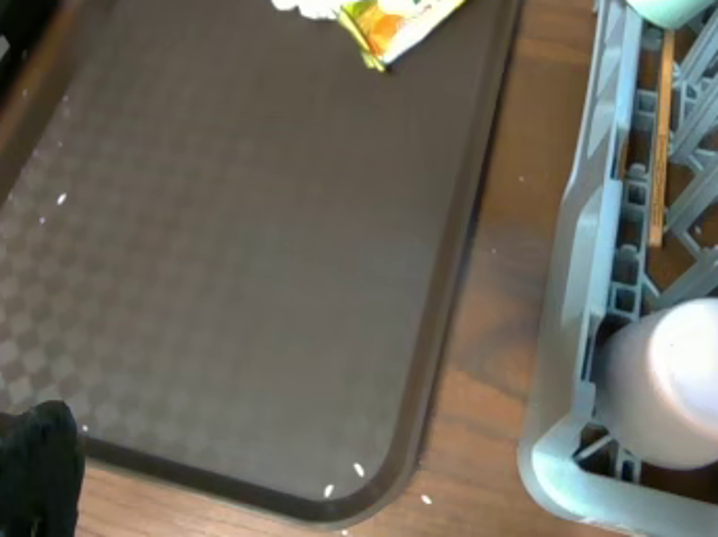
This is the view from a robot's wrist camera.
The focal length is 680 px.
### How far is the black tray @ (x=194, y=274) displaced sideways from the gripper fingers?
To line the gripper up with the black tray @ (x=194, y=274), it needs to move 0.122 m left.

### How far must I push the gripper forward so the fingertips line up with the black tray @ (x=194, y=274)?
The forward offset of the black tray @ (x=194, y=274) from the gripper's fingertips along the gripper's axis is 0.270 m.

